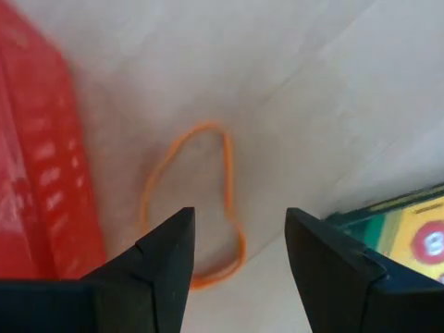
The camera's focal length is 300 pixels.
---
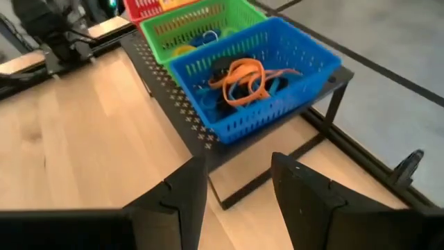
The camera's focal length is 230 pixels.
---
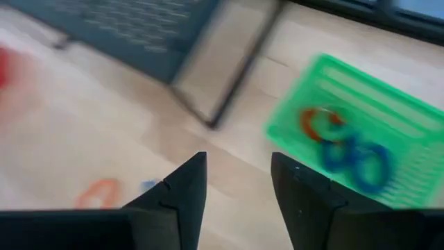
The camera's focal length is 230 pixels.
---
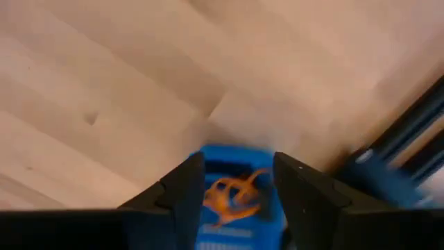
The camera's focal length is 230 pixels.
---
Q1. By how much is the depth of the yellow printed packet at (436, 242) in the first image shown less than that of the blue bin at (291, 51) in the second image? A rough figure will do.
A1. 163 millimeters

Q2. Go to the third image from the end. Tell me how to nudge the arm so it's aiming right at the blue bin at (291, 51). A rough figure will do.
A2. right: 77 millimeters and up: 42 millimeters

